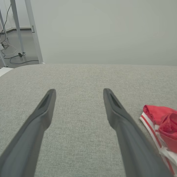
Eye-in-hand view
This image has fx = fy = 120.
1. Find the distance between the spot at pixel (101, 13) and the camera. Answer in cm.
53.4
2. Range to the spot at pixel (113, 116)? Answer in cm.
8.6
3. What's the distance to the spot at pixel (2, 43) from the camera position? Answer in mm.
1872
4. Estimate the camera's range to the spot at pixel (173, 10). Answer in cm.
50.6
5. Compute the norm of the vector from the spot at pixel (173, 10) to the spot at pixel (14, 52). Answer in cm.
175.6
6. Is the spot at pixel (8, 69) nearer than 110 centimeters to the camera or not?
Yes
